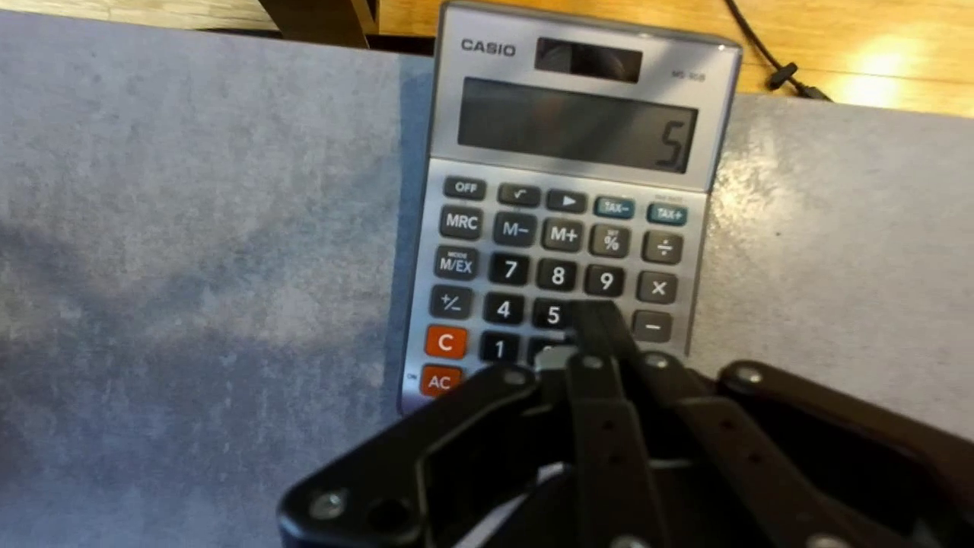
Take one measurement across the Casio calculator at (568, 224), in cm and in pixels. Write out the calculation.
True size ≈ 10.0 cm
Edges: (424, 204), (702, 244)
Size in pixels = √((702 - 424)² + (244 - 204)²) = 281 px
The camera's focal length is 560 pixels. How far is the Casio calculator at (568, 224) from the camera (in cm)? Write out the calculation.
Distance = focal length · true size / size in pixels = 560 · 10.0 / 281 = 19.9 cm
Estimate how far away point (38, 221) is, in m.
0.203
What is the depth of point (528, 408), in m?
0.118
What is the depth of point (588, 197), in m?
0.197
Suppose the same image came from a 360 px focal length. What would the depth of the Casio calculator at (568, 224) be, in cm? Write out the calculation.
Distance = focal length · true size / size in pixels = 360 · 10.0 / 281 = 12.8 cm
